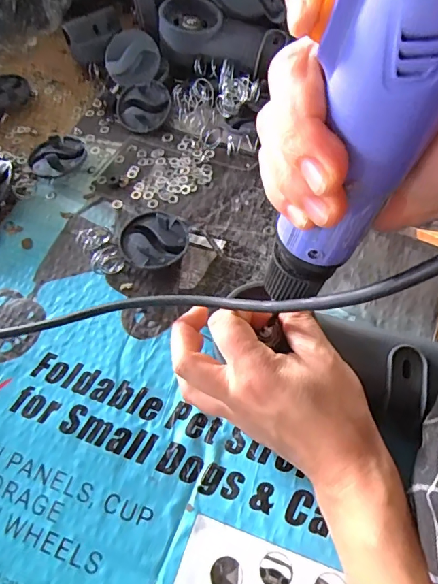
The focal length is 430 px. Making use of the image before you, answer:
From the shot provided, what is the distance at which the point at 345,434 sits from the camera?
0.230 m

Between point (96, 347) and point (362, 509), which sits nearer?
point (362, 509)

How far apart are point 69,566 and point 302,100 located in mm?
287

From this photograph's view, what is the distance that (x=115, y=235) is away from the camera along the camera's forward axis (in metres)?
0.382

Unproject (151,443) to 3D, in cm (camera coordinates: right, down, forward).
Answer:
(-4.7, 10.5, 29.8)

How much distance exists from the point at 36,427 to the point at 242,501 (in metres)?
0.151

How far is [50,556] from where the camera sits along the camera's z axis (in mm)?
266

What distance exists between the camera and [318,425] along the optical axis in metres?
0.232

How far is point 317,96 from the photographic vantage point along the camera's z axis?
14.3 centimetres

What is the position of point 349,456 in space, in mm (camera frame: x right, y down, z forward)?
(69, 87, 228)

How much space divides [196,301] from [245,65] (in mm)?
309

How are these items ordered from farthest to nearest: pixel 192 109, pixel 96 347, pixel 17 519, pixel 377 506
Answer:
pixel 192 109 > pixel 96 347 > pixel 17 519 > pixel 377 506

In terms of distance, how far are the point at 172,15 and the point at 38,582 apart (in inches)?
20.12

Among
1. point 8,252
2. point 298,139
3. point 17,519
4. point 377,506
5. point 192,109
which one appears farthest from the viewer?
point 192,109

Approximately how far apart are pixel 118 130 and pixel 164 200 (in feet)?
0.367

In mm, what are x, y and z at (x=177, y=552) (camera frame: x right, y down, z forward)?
(-26, 160, 265)

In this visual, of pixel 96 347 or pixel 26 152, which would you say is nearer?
pixel 96 347

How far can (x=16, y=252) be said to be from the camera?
379 mm

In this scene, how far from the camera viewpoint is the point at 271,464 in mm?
287

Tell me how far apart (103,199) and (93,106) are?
0.442ft

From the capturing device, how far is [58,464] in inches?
11.46

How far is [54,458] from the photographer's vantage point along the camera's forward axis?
0.961 ft
